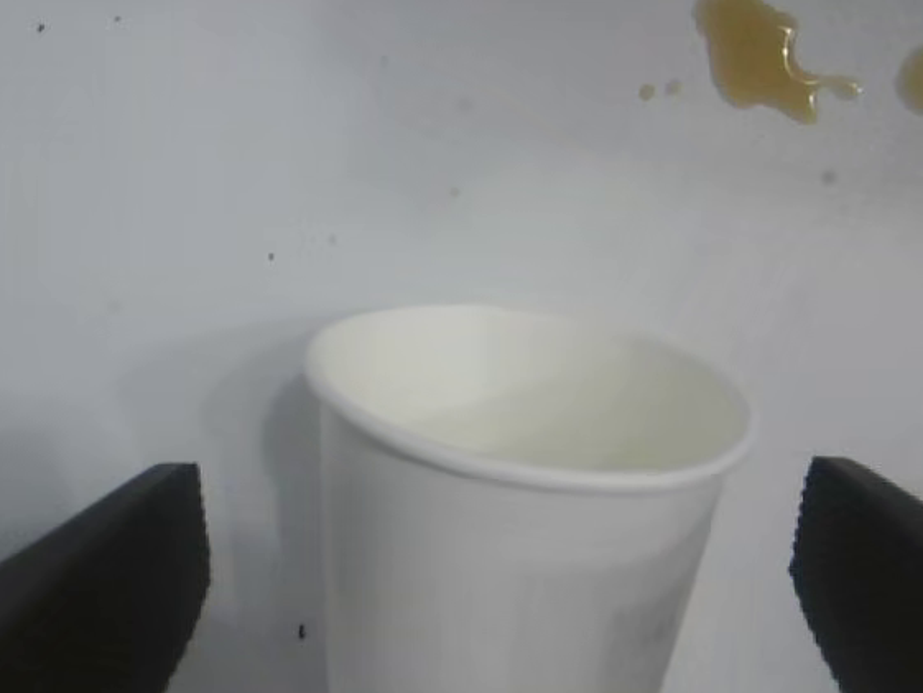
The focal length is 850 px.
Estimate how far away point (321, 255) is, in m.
0.163
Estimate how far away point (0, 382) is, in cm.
16.9
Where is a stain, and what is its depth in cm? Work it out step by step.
Pixel: (751, 37)
Edges: (725, 98), (796, 29)
Span in the image = sqrt((796 - 725)^2 + (98 - 29)^2) = 99 px
Real span ≈ 1.7 cm
Depth = focal length * real span / span in the image = 850 * 1.7 / 99 = 14.6 cm
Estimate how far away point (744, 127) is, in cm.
15.6
